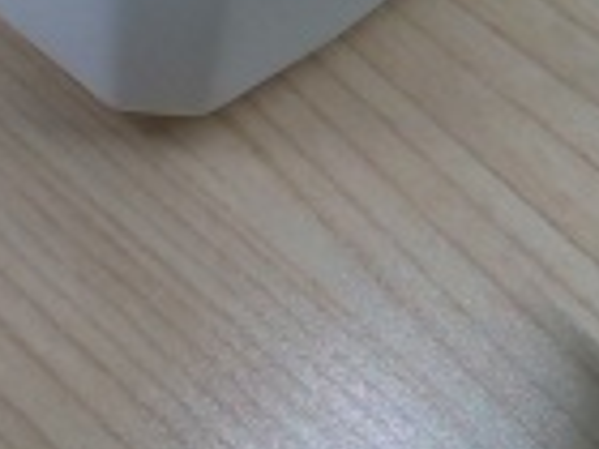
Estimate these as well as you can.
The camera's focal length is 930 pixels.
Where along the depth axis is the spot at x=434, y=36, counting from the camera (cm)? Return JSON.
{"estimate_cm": 13}
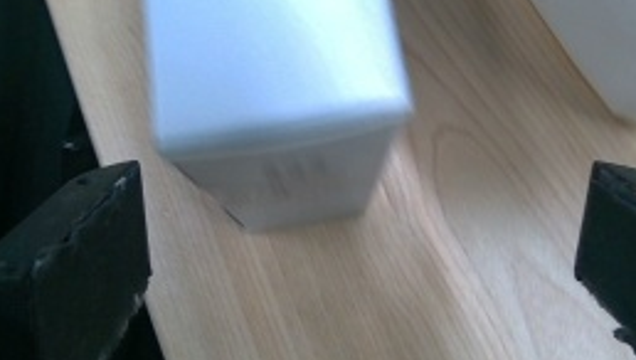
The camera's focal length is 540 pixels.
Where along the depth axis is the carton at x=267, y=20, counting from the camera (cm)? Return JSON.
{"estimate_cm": 8}
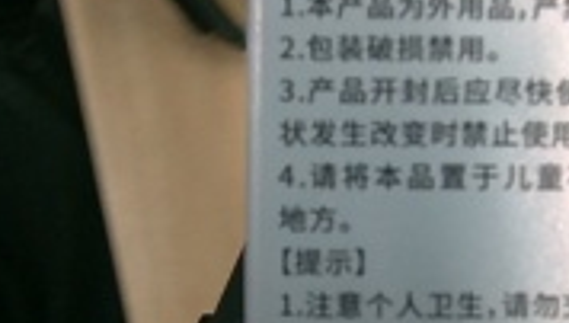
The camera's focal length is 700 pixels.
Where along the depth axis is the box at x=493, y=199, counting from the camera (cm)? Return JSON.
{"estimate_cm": 6}
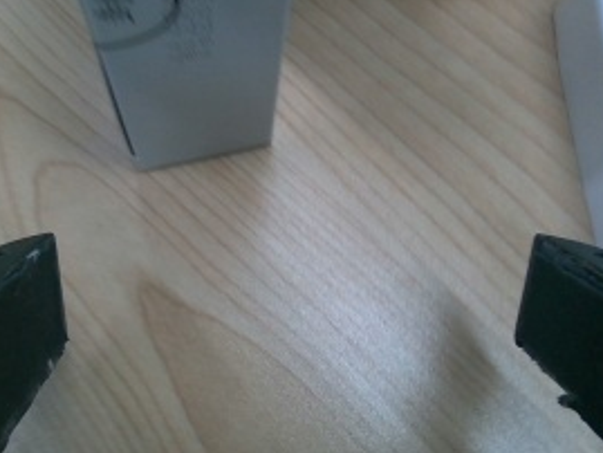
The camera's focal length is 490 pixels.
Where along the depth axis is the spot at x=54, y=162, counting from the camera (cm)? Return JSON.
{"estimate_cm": 12}
